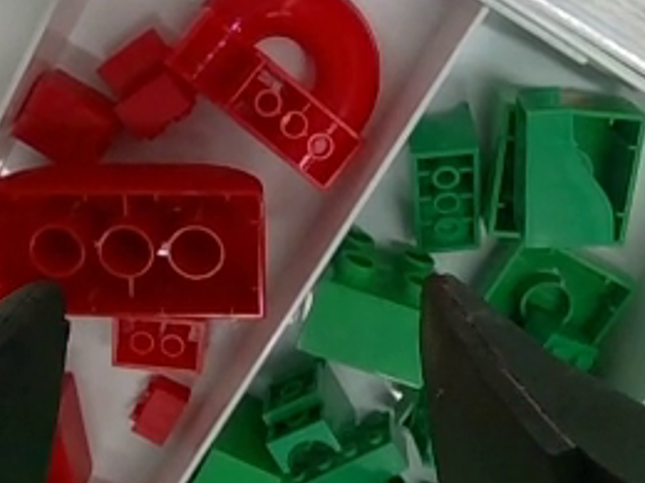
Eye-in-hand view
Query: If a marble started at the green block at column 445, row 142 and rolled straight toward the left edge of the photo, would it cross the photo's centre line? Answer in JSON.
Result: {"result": "yes"}
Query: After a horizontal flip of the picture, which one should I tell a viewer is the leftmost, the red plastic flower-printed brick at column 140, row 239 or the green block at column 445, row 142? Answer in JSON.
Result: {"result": "the green block"}
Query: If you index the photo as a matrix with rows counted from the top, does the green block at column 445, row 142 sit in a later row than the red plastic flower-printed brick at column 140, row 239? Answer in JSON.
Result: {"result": "no"}
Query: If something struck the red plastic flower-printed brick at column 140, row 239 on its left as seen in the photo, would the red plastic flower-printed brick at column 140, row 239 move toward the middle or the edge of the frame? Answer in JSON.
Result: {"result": "the middle"}
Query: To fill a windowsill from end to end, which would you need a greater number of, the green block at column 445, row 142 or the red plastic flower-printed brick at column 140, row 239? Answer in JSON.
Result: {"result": "the green block"}
